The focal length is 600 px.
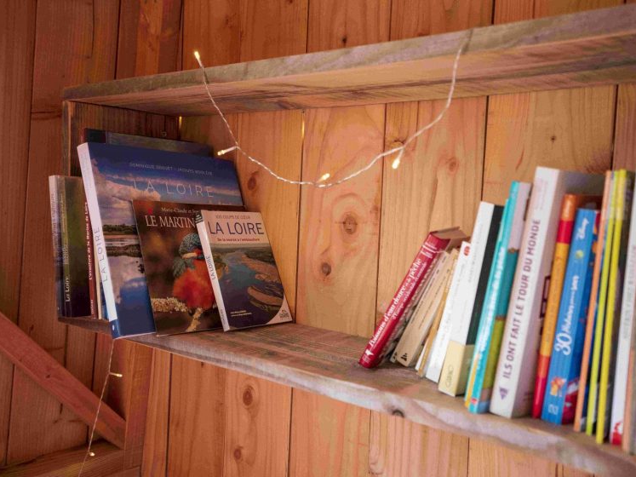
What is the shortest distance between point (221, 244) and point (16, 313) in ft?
1.52

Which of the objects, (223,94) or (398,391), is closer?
(398,391)

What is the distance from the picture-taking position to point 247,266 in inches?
42.4

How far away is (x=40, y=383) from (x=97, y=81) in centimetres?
64

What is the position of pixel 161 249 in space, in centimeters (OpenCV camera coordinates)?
(-26, 2, 101)

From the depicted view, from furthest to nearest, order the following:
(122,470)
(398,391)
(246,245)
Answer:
(122,470) > (246,245) > (398,391)

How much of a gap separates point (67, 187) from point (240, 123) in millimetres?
352

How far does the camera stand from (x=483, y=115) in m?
0.90

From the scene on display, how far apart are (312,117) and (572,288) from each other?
2.00 ft

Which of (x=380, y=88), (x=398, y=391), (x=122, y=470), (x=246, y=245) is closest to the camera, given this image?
(x=398, y=391)

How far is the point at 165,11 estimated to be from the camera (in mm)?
1286

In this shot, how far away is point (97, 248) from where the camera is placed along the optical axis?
0.99 metres

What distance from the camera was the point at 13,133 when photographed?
1.16 metres

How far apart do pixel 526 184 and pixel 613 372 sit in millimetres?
212

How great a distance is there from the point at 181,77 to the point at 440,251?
0.49 m

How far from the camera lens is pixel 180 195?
1.10 meters

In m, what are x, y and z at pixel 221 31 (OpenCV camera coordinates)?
(-0.20, -0.43, 1.24)

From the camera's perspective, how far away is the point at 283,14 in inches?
44.9

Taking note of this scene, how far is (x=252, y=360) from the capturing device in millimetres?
841

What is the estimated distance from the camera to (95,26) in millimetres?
1270

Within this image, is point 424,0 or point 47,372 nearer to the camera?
point 424,0

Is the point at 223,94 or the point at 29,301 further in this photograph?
the point at 29,301

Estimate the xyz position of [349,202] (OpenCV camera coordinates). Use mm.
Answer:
(55, -63, 1050)
